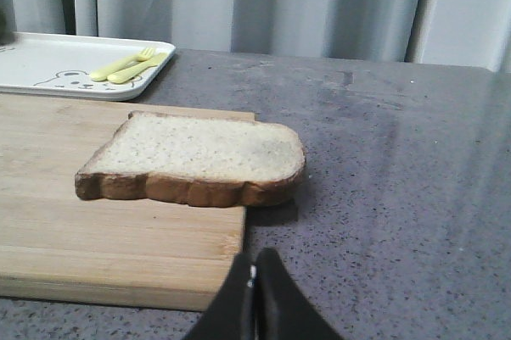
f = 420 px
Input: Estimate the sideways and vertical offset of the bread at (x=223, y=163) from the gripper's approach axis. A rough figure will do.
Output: left by 0.02 metres, down by 0.02 metres
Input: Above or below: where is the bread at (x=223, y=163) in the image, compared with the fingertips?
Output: above
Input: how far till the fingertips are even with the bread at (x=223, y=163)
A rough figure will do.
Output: 0.16 metres
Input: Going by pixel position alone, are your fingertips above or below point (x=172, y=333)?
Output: above
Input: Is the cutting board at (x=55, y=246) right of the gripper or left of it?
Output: left
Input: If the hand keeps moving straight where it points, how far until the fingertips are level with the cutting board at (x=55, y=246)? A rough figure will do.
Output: 0.09 metres
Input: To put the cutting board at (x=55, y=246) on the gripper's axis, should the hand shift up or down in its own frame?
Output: down
